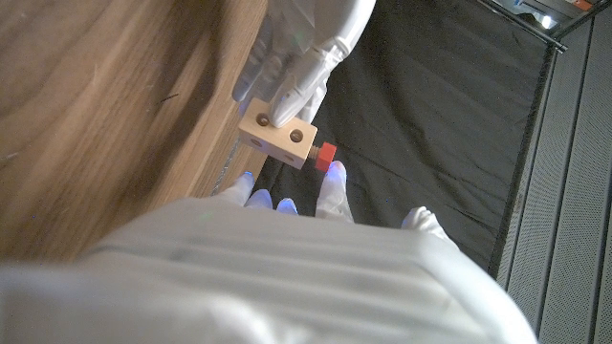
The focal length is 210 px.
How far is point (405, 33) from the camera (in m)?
0.76
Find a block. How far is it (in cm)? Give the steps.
Position in the image: (277, 134)
Edges: (243, 117), (310, 149)
Size in the image = √((310 - 243)² + (149 - 117)²) = 74 px
Actual size ≈ 6.0 cm
Depth = focal length · actual size / size in the image = 210 · 6.0 / 74 = 17.0 cm
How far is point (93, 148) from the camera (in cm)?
15.4
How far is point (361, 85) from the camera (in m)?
0.72
